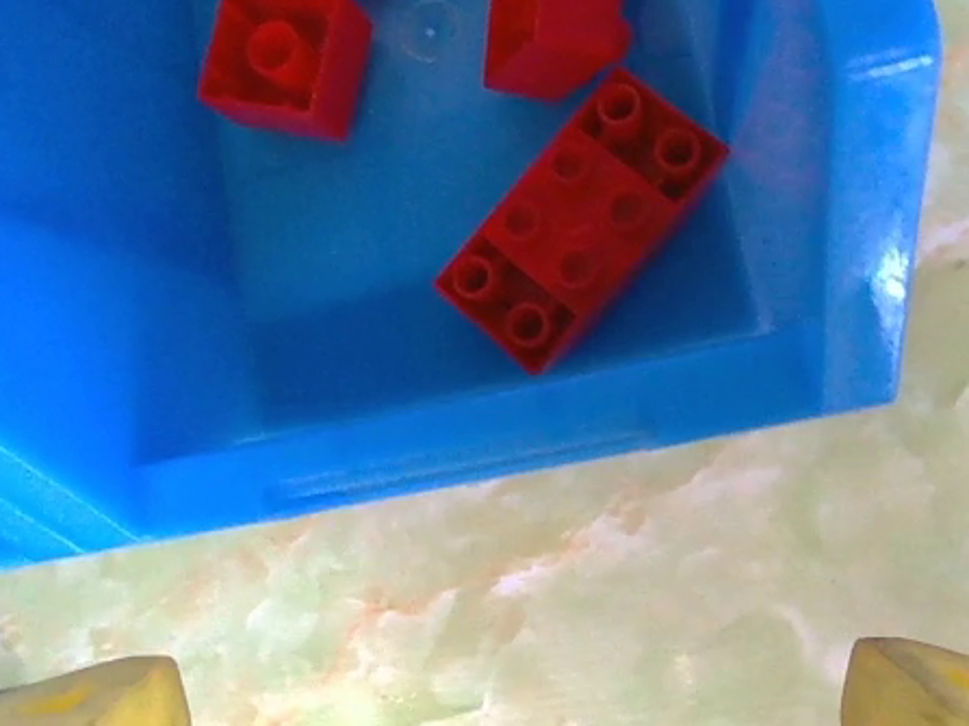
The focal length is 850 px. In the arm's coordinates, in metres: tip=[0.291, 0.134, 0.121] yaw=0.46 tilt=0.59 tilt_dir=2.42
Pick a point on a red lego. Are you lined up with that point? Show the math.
Red lego: pixel (629, 167)
Going straight down, the gripper lands at: (627, 561)
Offset right in the image ≈ 0.006 m
Offset up in the image ≈ 0.087 m
Image right, in the arm's axes = (cos(yaw), sin(yaw)) = (cos(0.46), sin(0.46)) = (0.896, 0.444)
Image up, in the arm's axes = (-sin(yaw), cos(yaw)) = (-0.444, 0.896)
Move = offset right · image right + offset up · image up = 0.006 · (0.896, 0.444) + 0.087 · (-0.444, 0.896) = (-0.033, 0.081) m
Goal = tip + move = (0.291, 0.134) + (-0.033, 0.081) = (0.258, 0.215) m
Distance to move = √((-0.033)² + 0.081²) = 0.087 m
Lined up (within 0.02 m)? 0.087 ≥ 0.02, so no
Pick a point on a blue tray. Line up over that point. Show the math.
Blue tray: pixel (105, 315)
Going straight down, the gripper lands at: (627, 561)
Offset right in the image ≈ -0.094 m
Offset up in the image ≈ 0.054 m
Image right, in the arm's axes = (cos(yaw), sin(yaw)) = (cos(0.46), sin(0.46)) = (0.896, 0.444)
Image up, in the arm's axes = (-sin(yaw), cos(yaw)) = (-0.444, 0.896)
Move = offset right · image right + offset up · image up = -0.094 · (0.896, 0.444) + 0.054 · (-0.444, 0.896) = (-0.108, 0.007) m
Goal = tip + move = (0.291, 0.134) + (-0.108, 0.007) = (0.183, 0.141) m
Distance to move = √((-0.108)² + 0.007²) = 0.108 m
Lined up already (within 0.02 m)? 0.108 ≥ 0.02, so no
